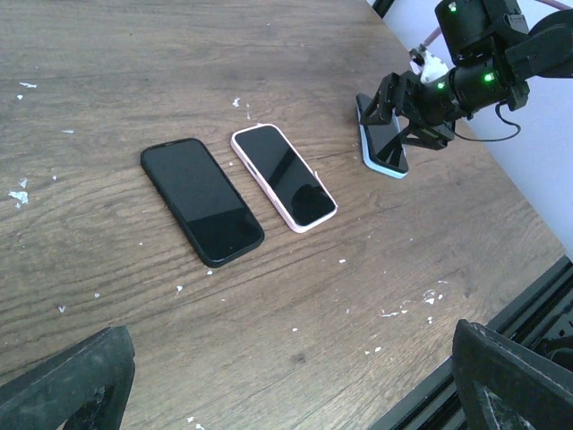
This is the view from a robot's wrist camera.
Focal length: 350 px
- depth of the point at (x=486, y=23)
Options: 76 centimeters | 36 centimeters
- 36 centimeters
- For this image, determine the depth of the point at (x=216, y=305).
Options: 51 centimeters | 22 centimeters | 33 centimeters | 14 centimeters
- 33 centimeters
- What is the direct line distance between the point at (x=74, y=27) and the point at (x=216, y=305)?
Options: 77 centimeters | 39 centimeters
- 39 centimeters
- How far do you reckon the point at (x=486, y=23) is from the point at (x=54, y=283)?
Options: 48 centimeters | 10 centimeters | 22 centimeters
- 48 centimeters
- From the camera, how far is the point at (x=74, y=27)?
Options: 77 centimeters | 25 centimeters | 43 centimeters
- 43 centimeters
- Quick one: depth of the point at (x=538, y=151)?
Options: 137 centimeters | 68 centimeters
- 68 centimeters
